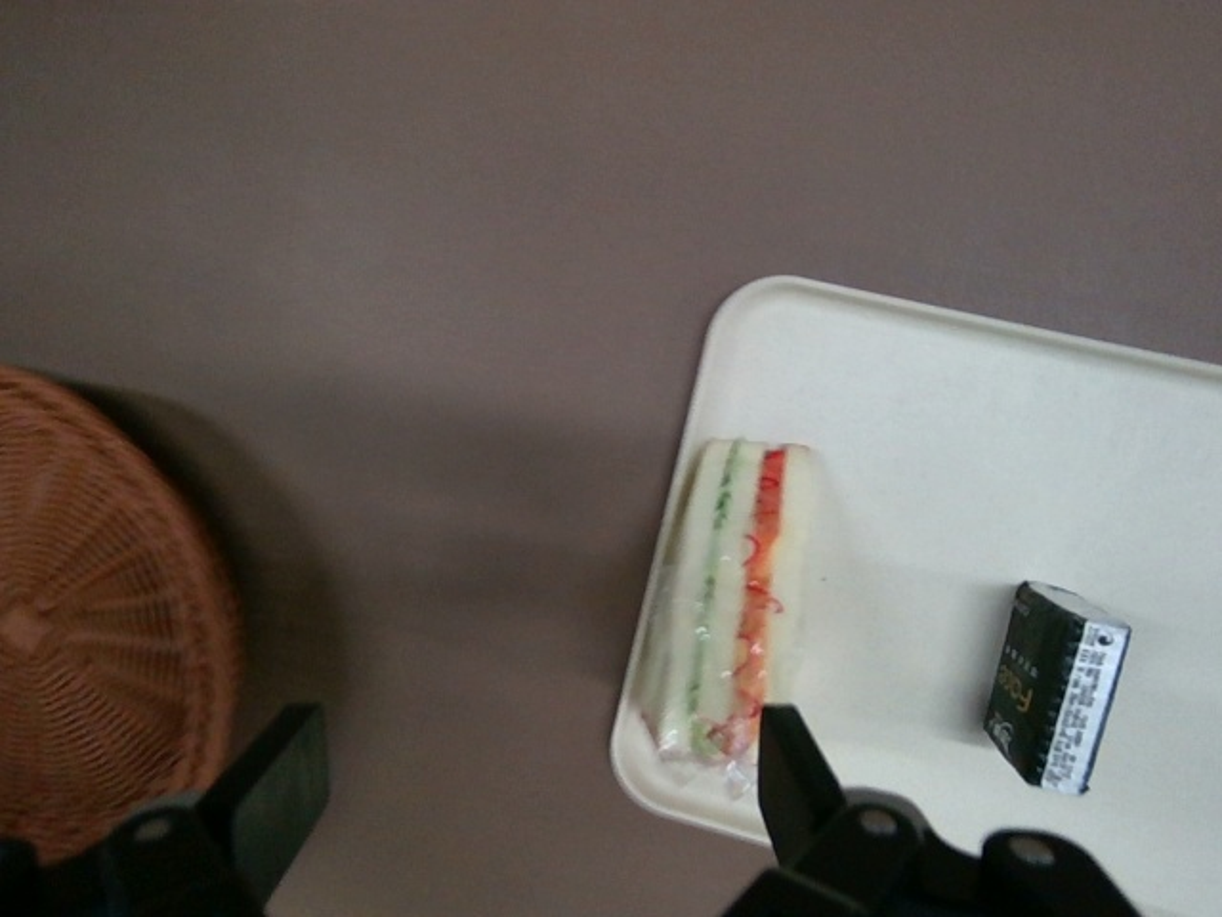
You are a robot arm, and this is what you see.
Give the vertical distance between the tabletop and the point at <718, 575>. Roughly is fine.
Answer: Its height is 3 cm.
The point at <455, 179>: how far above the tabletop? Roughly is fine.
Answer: Its height is 0 cm.
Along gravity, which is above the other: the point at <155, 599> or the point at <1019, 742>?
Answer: It's the point at <1019, 742>.
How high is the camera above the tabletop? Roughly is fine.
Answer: The camera is at 36 cm.
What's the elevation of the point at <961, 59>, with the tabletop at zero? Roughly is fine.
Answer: Its height is 0 cm.
